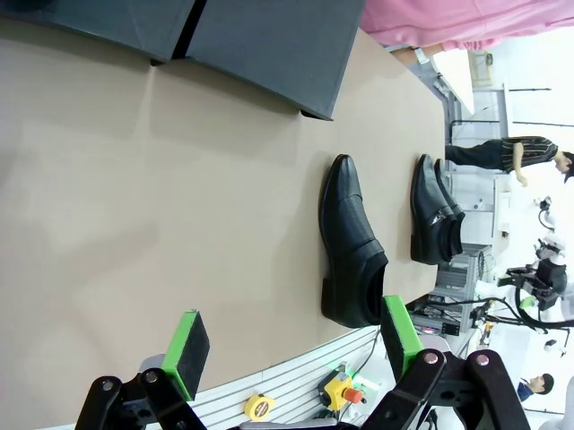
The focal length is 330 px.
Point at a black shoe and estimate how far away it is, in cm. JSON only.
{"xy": [357, 260], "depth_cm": 46.1}
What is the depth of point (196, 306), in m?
0.355
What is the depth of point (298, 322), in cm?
48.6
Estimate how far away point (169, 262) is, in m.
0.328
